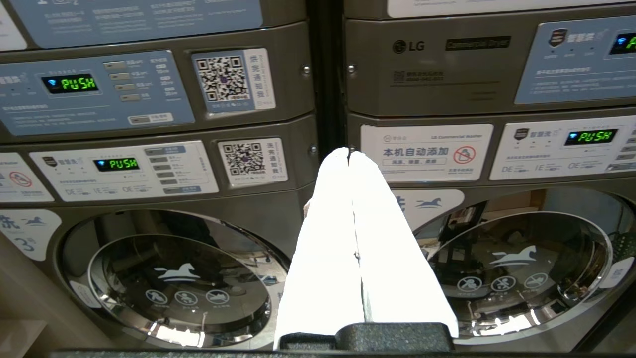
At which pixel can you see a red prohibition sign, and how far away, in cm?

(x=464, y=154), 52.1 centimetres

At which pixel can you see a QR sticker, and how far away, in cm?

(x=247, y=159), 54.5 centimetres

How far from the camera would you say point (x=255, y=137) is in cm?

I'd estimate 51.9 centimetres.

